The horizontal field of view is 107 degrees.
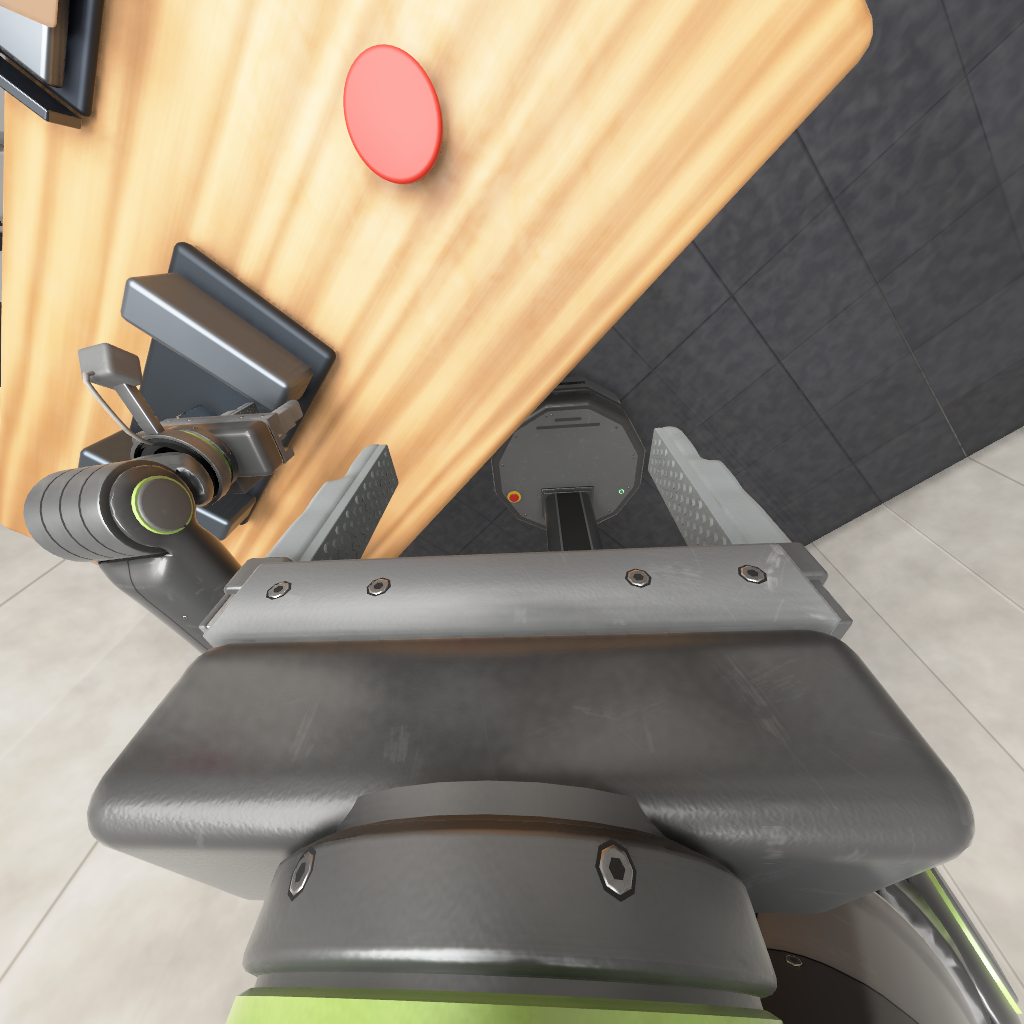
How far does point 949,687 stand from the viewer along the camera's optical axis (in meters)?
1.190

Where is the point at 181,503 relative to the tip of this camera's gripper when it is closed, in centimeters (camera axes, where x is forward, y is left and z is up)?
(11.4, 24.7, -1.8)

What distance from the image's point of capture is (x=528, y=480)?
128.2 centimetres

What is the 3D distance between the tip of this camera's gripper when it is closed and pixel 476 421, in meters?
0.391

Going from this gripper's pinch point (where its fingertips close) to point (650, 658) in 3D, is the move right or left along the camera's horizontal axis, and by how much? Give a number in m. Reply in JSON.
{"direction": "right", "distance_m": 0.018}

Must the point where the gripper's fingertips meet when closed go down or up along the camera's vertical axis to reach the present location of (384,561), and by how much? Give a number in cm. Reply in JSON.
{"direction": "down", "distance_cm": 3.5}

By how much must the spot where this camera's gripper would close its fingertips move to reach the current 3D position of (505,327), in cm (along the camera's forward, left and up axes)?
(29.8, 1.1, 20.3)

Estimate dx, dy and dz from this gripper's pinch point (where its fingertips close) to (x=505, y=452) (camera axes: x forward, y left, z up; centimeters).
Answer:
(105.9, 2.4, 17.0)

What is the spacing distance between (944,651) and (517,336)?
176.1cm

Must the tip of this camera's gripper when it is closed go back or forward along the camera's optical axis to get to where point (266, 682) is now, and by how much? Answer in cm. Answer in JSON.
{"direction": "back", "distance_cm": 10.4}

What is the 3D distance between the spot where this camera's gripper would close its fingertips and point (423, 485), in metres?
0.463

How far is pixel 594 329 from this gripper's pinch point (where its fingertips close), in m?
0.372

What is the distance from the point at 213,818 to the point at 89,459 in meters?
0.670

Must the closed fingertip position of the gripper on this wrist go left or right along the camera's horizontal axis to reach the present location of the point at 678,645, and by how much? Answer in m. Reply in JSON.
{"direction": "right", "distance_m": 0.023}

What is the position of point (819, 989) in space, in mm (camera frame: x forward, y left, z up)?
(87, -71, -111)

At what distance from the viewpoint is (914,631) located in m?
1.322

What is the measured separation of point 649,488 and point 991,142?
4.046ft

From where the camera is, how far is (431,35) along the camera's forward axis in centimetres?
32.4

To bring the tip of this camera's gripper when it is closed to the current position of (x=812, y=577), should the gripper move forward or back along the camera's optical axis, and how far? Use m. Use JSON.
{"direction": "back", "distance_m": 0.079}

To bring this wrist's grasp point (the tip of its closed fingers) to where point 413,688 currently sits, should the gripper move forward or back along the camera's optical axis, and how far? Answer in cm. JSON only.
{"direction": "back", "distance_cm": 10.6}
